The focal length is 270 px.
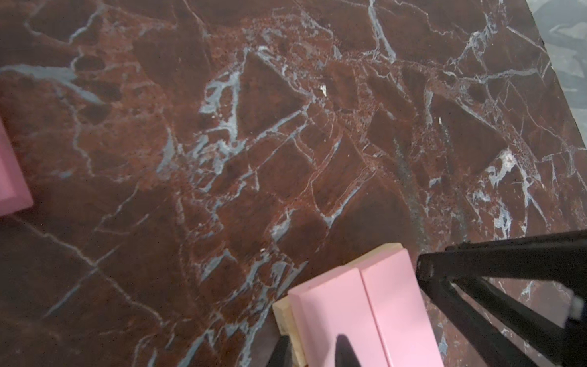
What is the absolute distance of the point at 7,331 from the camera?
0.093 m

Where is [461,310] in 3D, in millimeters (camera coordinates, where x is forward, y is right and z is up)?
(111, 75, -53)

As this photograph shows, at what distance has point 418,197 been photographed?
176 millimetres

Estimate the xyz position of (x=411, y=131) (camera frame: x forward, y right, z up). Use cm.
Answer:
(18.7, 8.5, 3.5)

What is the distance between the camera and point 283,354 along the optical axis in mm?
80

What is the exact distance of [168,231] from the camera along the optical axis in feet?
0.383

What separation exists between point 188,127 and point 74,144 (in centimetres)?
4.2

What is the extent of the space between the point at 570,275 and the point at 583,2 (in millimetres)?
455

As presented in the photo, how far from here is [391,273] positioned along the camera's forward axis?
0.118m

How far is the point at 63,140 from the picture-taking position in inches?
4.38

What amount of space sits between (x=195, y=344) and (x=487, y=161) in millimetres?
243

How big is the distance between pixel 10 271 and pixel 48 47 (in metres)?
0.081

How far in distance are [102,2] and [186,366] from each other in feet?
0.491

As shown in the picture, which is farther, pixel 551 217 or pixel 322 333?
pixel 551 217

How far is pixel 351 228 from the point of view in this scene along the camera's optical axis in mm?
150

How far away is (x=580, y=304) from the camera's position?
7.1cm

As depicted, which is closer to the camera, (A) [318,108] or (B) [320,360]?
(B) [320,360]

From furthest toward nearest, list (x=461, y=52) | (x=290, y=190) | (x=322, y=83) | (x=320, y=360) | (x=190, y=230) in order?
(x=461, y=52) → (x=322, y=83) → (x=290, y=190) → (x=190, y=230) → (x=320, y=360)

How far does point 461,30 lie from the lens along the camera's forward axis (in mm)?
244

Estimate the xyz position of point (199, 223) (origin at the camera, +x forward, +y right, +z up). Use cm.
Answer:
(12.2, -4.1, -1.7)

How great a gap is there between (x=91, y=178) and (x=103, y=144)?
14 mm

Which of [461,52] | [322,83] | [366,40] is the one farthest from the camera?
[461,52]

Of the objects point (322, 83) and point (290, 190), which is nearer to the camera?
point (290, 190)
